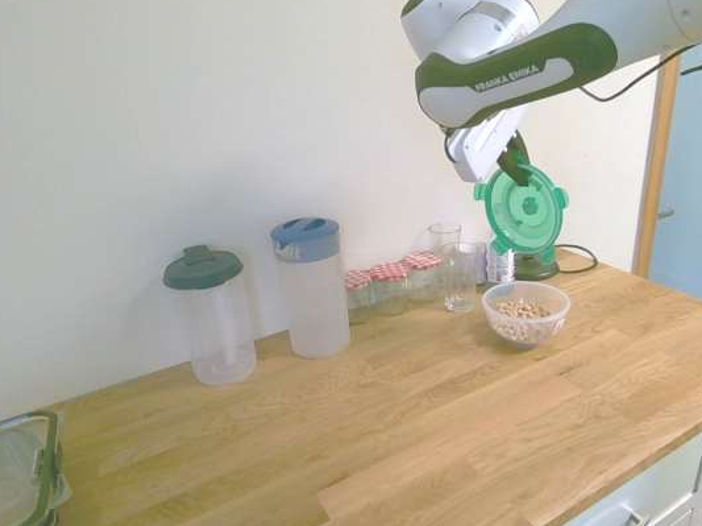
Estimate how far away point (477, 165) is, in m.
0.771
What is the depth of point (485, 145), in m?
0.774
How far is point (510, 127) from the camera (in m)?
0.800
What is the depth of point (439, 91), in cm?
59.5
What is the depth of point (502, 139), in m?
0.794
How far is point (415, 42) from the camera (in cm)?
68.7
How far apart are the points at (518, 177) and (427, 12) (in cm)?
31.6
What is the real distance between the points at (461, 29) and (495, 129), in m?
0.202
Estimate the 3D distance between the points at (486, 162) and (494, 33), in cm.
21.6
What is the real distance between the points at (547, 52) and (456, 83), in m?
0.119
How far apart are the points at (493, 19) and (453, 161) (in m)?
0.208
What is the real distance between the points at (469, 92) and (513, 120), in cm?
25.2
